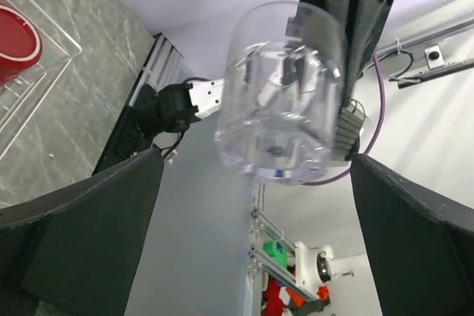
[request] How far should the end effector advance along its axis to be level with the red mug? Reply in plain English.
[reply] To be level with the red mug, the gripper must still advance 22.4 cm.
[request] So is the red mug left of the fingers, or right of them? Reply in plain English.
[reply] The lateral correction needed for the red mug is to the left.
